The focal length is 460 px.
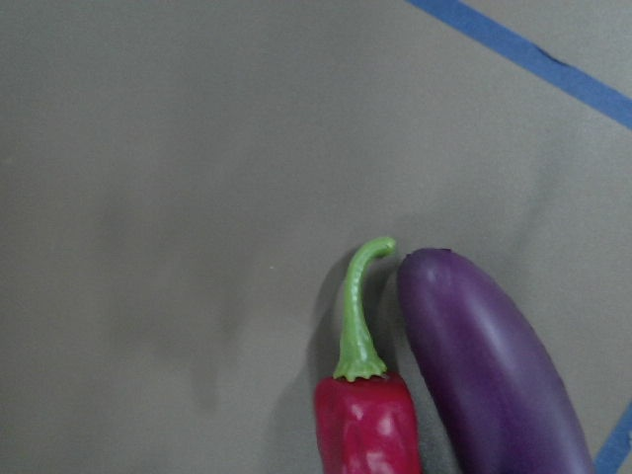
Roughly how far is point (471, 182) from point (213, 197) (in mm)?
99

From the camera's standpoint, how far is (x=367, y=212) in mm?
176

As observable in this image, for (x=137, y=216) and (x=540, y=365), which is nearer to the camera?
(x=540, y=365)

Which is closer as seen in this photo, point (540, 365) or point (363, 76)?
point (540, 365)

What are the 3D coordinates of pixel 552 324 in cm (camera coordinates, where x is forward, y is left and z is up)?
(17.3, -8.9, -3.2)

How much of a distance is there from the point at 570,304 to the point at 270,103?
137 millimetres

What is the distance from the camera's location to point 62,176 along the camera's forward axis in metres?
0.182

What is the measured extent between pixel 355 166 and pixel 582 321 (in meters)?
0.104

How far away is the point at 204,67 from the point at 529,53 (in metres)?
0.123

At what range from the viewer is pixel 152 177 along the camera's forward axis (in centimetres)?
18.0

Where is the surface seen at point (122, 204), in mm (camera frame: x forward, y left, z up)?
(181, 76, 13)

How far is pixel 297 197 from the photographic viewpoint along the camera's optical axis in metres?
0.177

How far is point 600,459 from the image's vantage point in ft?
0.569

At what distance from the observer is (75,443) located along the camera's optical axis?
185mm

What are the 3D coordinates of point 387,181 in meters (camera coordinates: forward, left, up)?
(0.175, -0.027, 0.022)

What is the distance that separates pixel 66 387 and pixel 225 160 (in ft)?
0.367

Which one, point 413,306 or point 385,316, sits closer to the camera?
point 413,306

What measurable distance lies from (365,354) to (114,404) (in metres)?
0.104

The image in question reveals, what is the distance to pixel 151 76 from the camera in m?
0.179

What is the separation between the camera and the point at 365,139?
0.175 metres

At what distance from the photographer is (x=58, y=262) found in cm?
18.3
